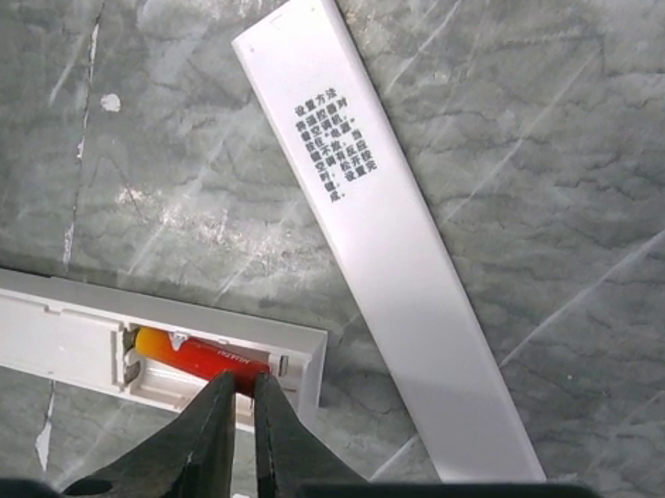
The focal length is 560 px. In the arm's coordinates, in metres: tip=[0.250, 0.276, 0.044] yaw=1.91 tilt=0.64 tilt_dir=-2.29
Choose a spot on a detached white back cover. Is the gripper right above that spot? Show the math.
Detached white back cover: pixel (300, 58)
Where the gripper would land: (244, 386)
Offset right in the picture ~ 0.006 m
Offset up in the picture ~ 0.084 m
Picture right, in the arm's axes = (cos(yaw), sin(yaw)) = (cos(1.91), sin(1.91)) = (-0.333, 0.943)
Picture up, in the arm's axes = (-sin(yaw), cos(yaw)) = (-0.943, -0.333)
Move = offset right * picture right + offset up * picture up = 0.006 * (-0.333, 0.943) + 0.084 * (-0.943, -0.333) = (-0.081, -0.022) m
New position = tip + move = (0.250, 0.276) + (-0.081, -0.022) = (0.169, 0.254) m
Length of the move = sqrt((-0.081)**2 + (-0.022)**2) = 0.084 m
Lined up (within 0.02 m)? 0.084 >= 0.02, so no
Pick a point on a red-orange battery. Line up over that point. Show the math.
Red-orange battery: pixel (199, 359)
Where the gripper would land: (244, 386)
Offset right in the picture ~ -0.015 m
Offset up in the picture ~ 0.004 m
Picture right, in the arm's axes = (cos(yaw), sin(yaw)) = (cos(1.91), sin(1.91)) = (-0.333, 0.943)
Picture up, in the arm's axes = (-sin(yaw), cos(yaw)) = (-0.943, -0.333)
Move = offset right * picture right + offset up * picture up = -0.015 * (-0.333, 0.943) + 0.004 * (-0.943, -0.333) = (0.001, -0.015) m
New position = tip + move = (0.250, 0.276) + (0.001, -0.015) = (0.251, 0.261) m
Length of the move = sqrt(0.001**2 + (-0.015)**2) = 0.015 m
Already lined up (within 0.02 m)? 0.015 < 0.02, so yes
